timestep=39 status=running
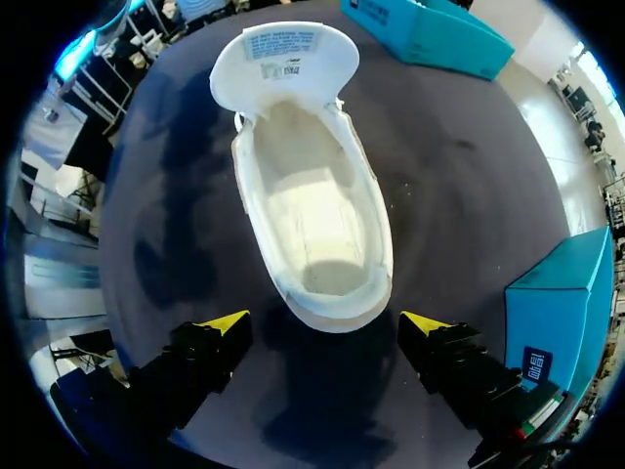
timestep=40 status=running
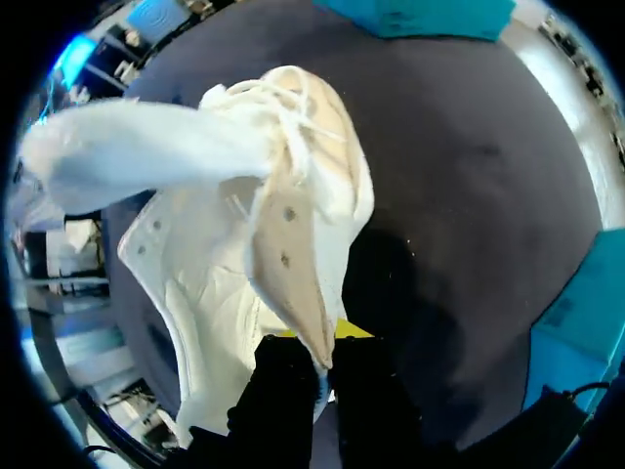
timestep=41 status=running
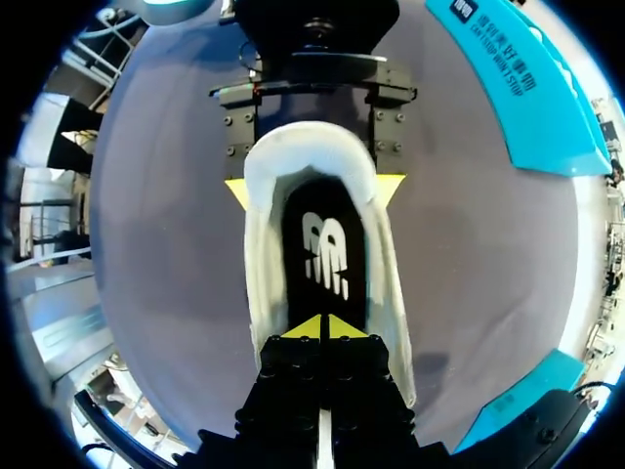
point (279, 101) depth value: 16.3 centimetres
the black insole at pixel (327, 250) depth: 13.4 centimetres
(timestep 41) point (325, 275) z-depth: 13.6 centimetres
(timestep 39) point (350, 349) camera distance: 19.1 centimetres
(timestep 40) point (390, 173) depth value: 16.7 centimetres
